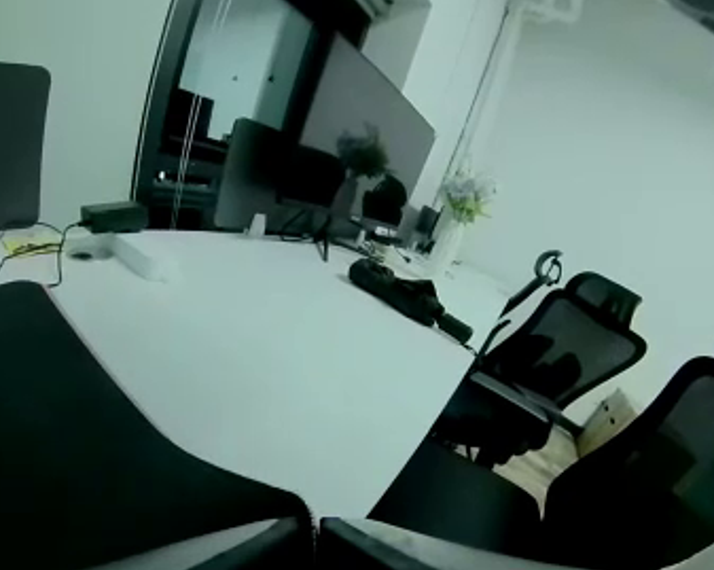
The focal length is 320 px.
**Is the spot at pixel column 223, row 422 out past 0.1 m from the camera? Format: JSON**
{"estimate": true}

**Say how far the spot at pixel column 558, row 263 is from the spot at pixel column 297, row 134. (in m) No need to be exact. Format: JSON**
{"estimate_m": 1.6}

**When you look at this photo, can you tell me which of the two, the spot at pixel column 558, row 263 or the spot at pixel column 528, row 198, is positioned farther away from the camera that took it? Format: JSON**
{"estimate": "spot at pixel column 528, row 198"}

**At what distance from the camera does the spot at pixel column 342, row 176 appear (m)? No need to be exact. Format: JSON**
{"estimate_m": 0.9}

**Camera distance of the spot at pixel column 520, row 159 (m)? No need to be exact. Format: JSON**
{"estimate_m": 2.4}

**If I drew a straight line from the spot at pixel column 520, row 159 to the spot at pixel column 528, row 198, how long would it be (m)? No need to be exact. Format: JSON**
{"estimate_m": 0.3}

